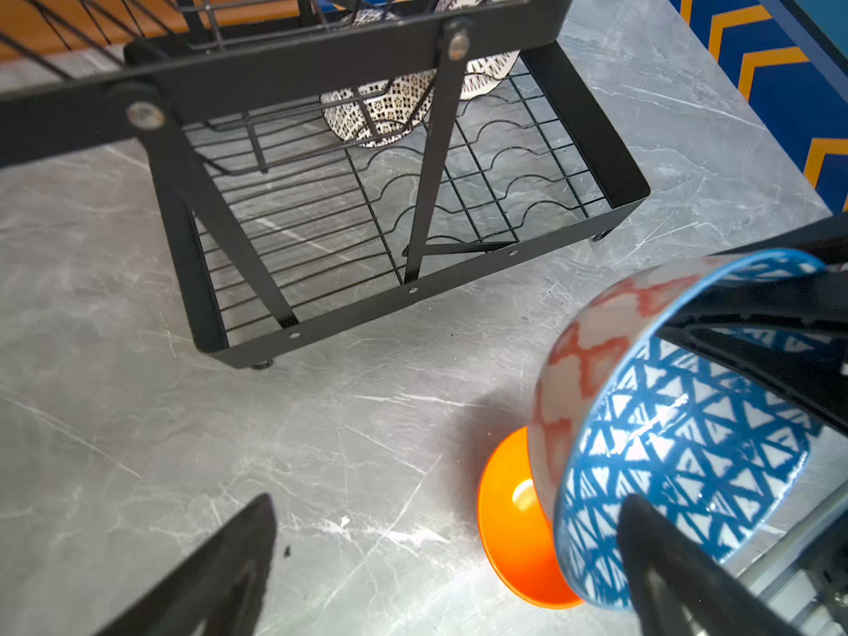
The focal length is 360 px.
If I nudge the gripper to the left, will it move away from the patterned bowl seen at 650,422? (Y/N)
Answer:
Y
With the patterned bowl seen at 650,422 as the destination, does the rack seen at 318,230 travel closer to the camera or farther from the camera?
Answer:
closer
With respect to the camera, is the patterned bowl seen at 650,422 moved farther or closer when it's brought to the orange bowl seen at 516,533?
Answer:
farther
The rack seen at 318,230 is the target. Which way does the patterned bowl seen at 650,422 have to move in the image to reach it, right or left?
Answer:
left
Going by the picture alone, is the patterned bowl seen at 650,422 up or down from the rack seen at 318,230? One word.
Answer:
down
